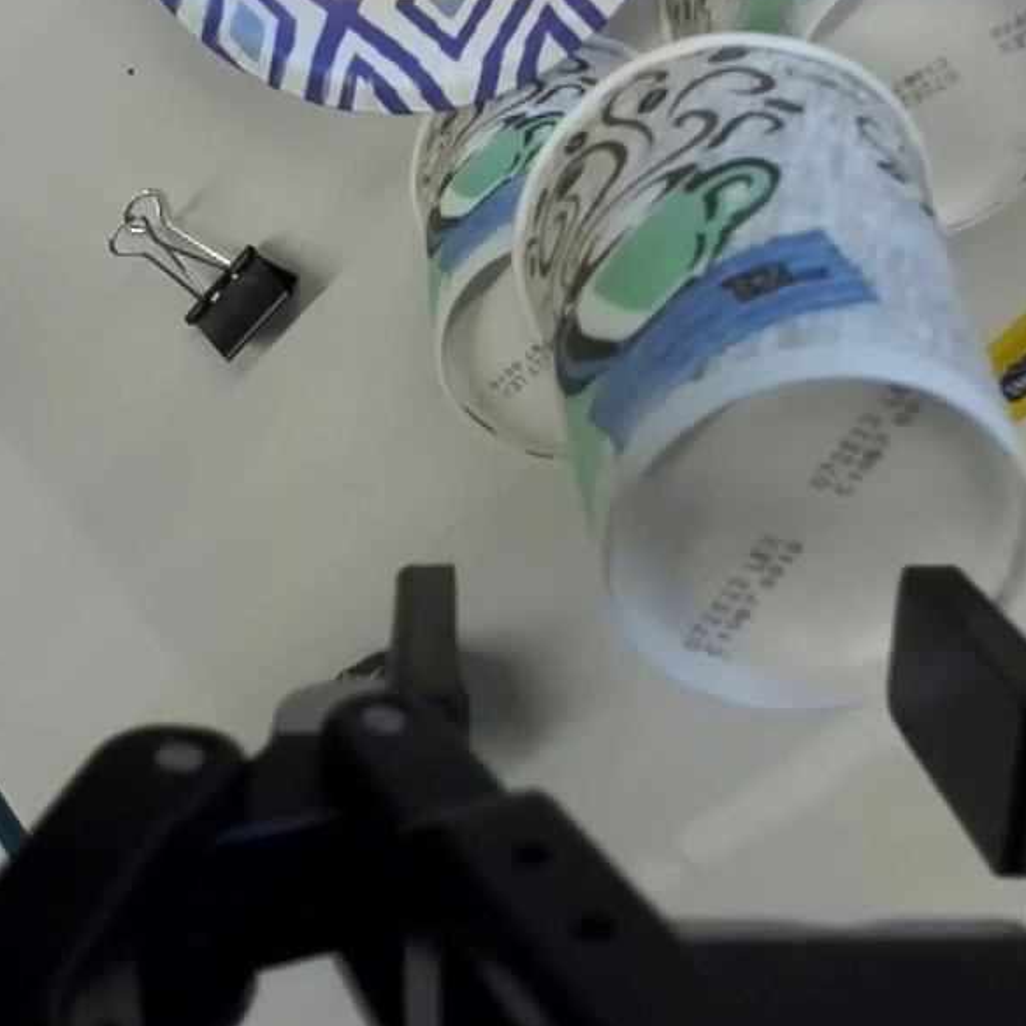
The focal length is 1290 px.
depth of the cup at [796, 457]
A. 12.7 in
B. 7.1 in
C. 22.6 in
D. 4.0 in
B.
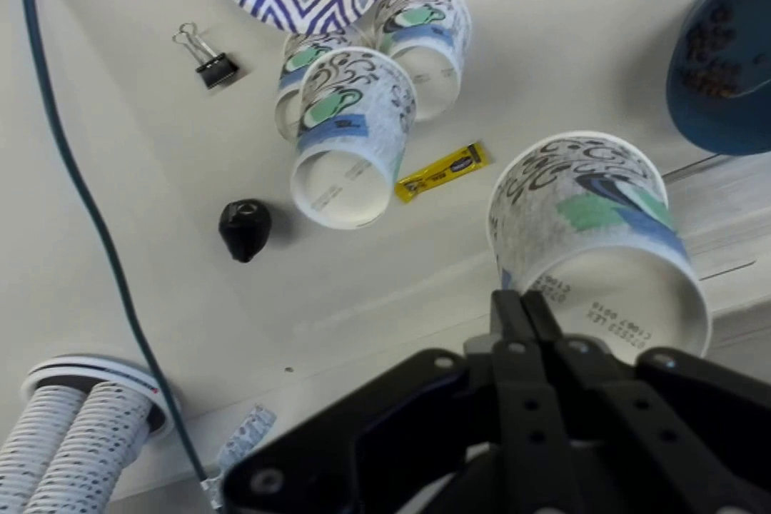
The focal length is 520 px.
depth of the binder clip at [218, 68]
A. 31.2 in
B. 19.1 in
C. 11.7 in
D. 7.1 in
B.
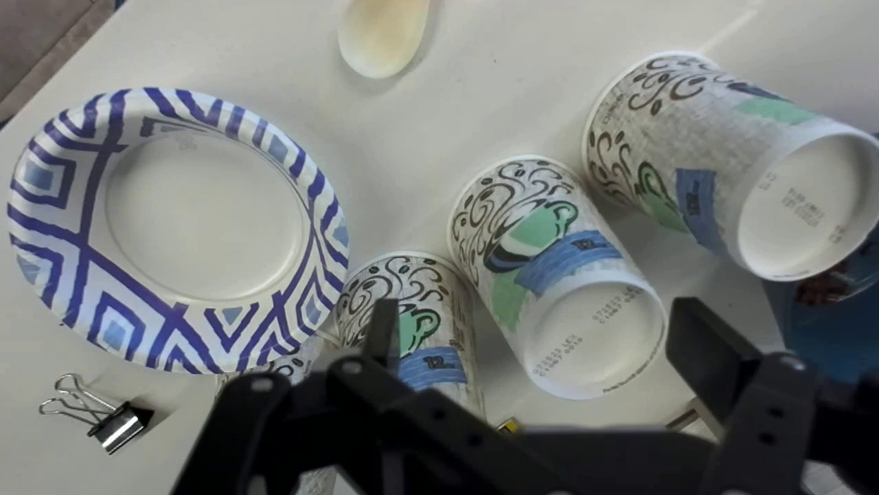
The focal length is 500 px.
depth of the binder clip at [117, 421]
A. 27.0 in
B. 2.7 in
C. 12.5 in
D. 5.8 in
C.
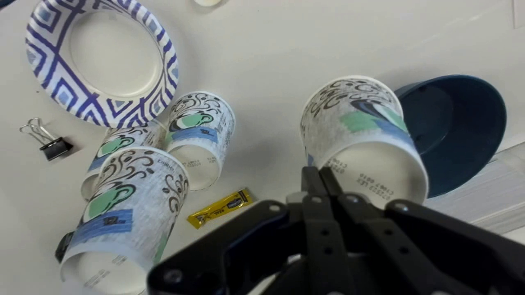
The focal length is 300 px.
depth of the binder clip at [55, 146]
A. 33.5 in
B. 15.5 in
B.
